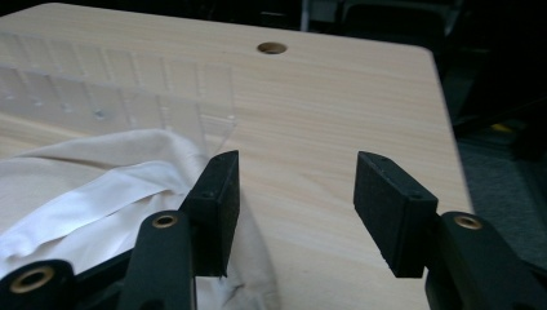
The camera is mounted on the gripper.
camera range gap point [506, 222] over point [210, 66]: 67 cm
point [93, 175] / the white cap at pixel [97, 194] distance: 3 cm
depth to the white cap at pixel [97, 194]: 24 cm
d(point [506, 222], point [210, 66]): 113 cm
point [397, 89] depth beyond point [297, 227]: 14 cm
